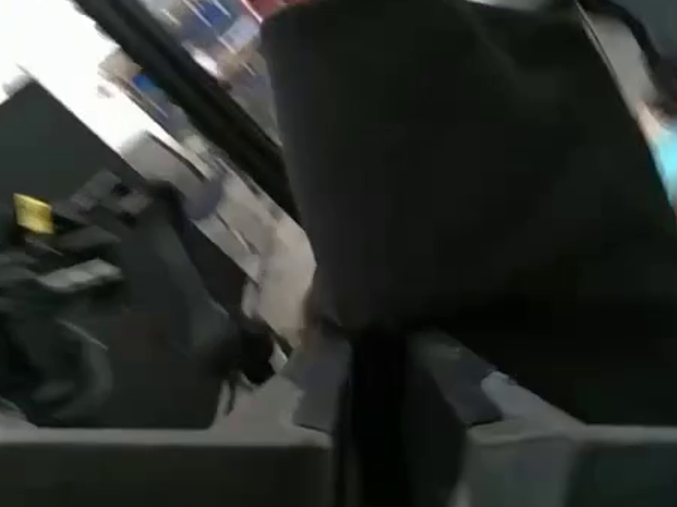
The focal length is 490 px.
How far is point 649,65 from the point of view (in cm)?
44.0

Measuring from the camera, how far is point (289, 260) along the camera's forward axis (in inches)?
121.78

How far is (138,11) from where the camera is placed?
0.39m

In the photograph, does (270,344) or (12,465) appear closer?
(12,465)

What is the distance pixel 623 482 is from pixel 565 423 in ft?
0.09

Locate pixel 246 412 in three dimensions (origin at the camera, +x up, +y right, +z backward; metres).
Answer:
(-0.021, -0.012, -0.063)

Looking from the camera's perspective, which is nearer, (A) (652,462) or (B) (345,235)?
(A) (652,462)

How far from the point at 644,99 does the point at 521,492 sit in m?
0.54

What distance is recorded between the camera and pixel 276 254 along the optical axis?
130.43 inches

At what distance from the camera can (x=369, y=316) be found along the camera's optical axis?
0.10 m

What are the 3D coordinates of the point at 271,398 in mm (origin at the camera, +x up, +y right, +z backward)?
(-20, -9, -66)

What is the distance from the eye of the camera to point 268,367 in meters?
0.71

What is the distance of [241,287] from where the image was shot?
3068 millimetres

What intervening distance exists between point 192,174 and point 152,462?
12.705 feet

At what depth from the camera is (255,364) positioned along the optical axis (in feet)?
2.31

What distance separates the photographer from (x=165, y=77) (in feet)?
1.34

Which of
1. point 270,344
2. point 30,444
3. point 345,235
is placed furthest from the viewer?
point 270,344

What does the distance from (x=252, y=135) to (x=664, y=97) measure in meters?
0.38

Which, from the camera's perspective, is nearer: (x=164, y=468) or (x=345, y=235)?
(x=164, y=468)

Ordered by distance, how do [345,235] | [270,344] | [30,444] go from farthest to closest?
[270,344] → [345,235] → [30,444]

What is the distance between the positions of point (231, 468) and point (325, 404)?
3.2 centimetres

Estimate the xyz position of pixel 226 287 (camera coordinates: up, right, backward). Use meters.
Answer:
(-0.213, -0.696, -2.989)
